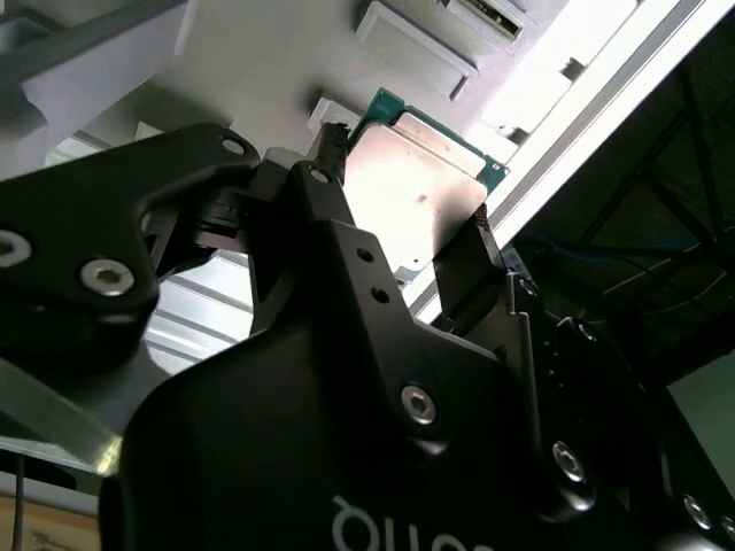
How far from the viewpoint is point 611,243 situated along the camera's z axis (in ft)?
4.087

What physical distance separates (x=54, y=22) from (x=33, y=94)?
0.441 feet

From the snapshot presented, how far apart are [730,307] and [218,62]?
170.1cm

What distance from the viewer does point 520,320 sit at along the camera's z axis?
107 mm

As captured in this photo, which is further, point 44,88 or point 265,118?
point 265,118

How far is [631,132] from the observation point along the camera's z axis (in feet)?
3.467

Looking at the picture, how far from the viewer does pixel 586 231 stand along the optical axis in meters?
1.226

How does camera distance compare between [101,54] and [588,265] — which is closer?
[101,54]

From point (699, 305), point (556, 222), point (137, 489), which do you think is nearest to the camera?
point (137, 489)

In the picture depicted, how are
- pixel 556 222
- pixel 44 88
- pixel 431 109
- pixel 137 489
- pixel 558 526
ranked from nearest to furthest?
pixel 137 489 < pixel 558 526 < pixel 44 88 < pixel 431 109 < pixel 556 222

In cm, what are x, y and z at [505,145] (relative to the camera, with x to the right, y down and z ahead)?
(7.7, -7.0, 24.8)

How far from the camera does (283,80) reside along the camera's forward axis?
0.223 m

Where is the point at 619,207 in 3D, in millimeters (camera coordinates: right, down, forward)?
(659, -173, 1171)

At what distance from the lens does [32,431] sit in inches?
2.36

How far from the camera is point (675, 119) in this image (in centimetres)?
102.9

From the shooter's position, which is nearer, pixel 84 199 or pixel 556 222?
pixel 84 199

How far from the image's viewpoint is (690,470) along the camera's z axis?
0.312 feet

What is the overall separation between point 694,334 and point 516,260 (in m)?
0.696

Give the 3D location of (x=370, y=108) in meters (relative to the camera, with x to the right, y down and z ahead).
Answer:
(0.002, -0.047, 0.129)

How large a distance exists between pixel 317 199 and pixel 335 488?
0.204 ft

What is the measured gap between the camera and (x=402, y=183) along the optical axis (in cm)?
14.0

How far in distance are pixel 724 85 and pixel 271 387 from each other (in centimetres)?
131.3

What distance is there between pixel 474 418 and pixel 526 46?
0.191m
